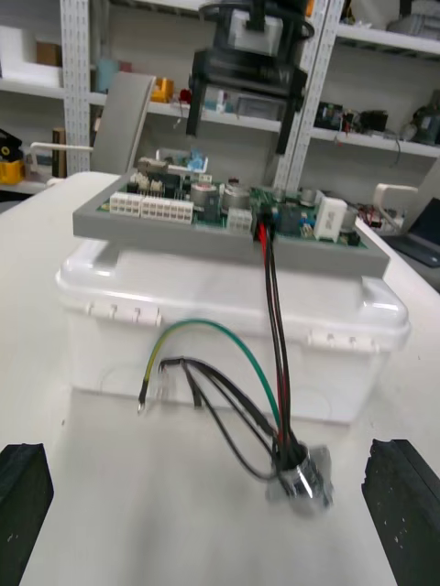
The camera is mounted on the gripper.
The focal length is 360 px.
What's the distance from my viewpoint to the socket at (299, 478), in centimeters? Somewhere near 19.4 cm.
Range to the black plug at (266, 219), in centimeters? 22.6 cm, roughly.
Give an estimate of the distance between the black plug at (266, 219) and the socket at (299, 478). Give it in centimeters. It's about 15.1 cm.
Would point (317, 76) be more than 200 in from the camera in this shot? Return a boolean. false
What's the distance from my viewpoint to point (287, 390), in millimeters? 197 mm or so.
